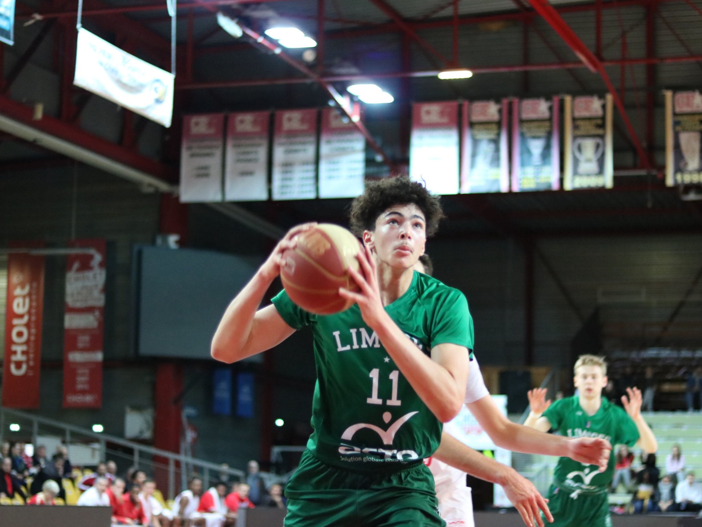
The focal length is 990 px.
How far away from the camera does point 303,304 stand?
3.59 m

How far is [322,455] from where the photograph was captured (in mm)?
3979

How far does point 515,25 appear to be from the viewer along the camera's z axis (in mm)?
23415

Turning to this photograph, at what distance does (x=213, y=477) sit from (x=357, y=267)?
24034mm

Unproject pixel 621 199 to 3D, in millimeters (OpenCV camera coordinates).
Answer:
(7847, -1844, 28625)

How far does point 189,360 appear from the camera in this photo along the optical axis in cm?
2595

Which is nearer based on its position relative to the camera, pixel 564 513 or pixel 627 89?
pixel 564 513

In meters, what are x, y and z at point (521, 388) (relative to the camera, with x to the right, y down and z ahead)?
(4.84, 3.54, 28.04)

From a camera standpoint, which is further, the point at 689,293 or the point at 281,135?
the point at 689,293

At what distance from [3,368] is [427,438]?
24046 mm

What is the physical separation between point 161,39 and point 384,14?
222 inches

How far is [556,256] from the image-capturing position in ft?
106

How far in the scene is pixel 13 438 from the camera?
2542 cm

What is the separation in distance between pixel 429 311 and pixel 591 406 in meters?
5.69

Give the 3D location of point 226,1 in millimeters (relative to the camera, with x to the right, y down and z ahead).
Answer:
(-2149, -4502, 17095)

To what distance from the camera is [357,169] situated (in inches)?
825

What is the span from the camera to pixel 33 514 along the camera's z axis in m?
11.5

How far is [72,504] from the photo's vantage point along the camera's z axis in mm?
19722

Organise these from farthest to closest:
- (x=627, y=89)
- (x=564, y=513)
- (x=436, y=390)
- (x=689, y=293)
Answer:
1. (x=689, y=293)
2. (x=627, y=89)
3. (x=564, y=513)
4. (x=436, y=390)

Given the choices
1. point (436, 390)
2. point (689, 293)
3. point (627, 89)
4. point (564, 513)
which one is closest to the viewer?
point (436, 390)

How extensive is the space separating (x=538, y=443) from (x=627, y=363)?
2536 cm

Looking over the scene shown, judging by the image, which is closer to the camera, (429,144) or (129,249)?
(429,144)

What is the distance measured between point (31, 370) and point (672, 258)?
63.6ft
